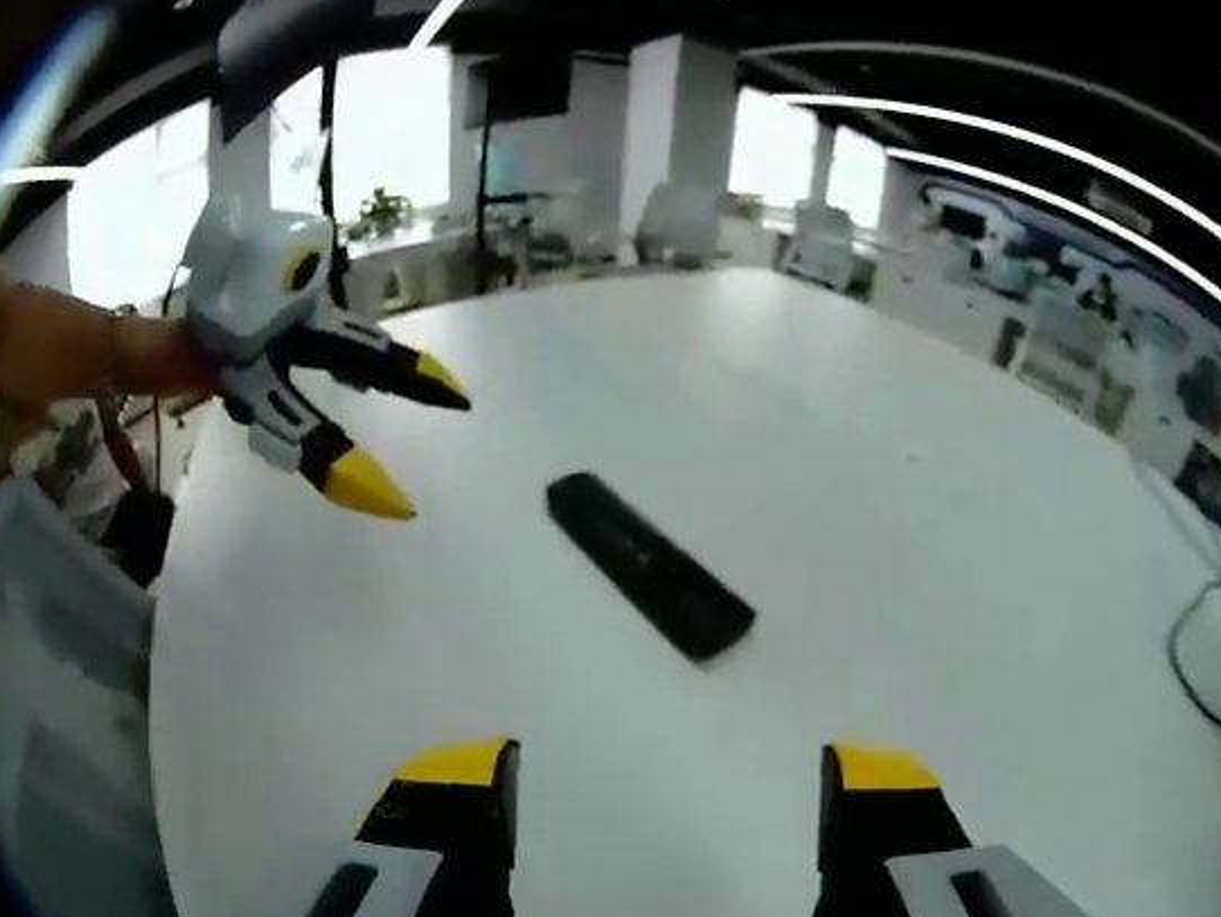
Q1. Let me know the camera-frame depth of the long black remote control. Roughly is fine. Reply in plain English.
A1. The estimated depth of the long black remote control from the camera is 9 in.

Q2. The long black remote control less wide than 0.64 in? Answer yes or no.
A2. No.

